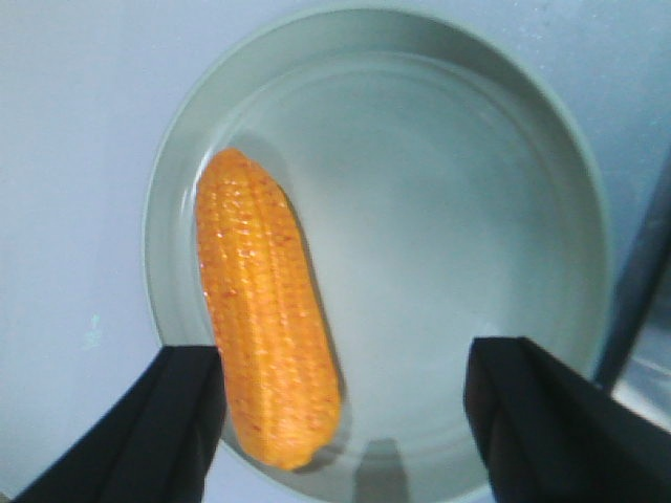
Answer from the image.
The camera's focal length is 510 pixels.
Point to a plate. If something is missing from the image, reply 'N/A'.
(452, 210)

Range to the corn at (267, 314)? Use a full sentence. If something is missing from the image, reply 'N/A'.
The image puts the corn at (267, 314) at a depth of 199mm.

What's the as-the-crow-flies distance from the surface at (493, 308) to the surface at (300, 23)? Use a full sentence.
The surface at (493, 308) and the surface at (300, 23) sit about 130mm from each other.

